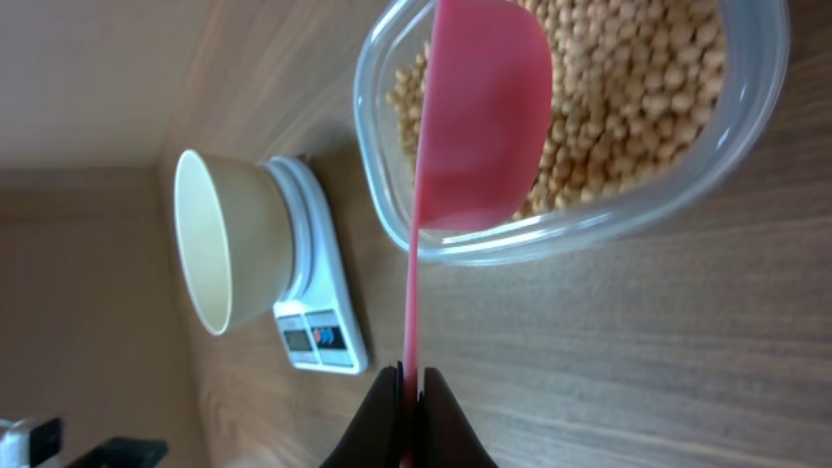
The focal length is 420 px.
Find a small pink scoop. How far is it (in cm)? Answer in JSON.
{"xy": [486, 104], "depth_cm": 10.7}
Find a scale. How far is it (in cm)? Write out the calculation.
Position in the image: (316, 323)
Endpoints: (274, 158), (329, 371)
Size in pixels = √((329 − 274)² + (371 − 158)²) = 220 px
Actual size ≈ 21.3 cm
Distance = focal length × actual size / size in pixels = 420 × 21.3 / 220 = 40.7 cm
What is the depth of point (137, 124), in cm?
84.6
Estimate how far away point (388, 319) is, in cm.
34.9
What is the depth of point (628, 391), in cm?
20.1
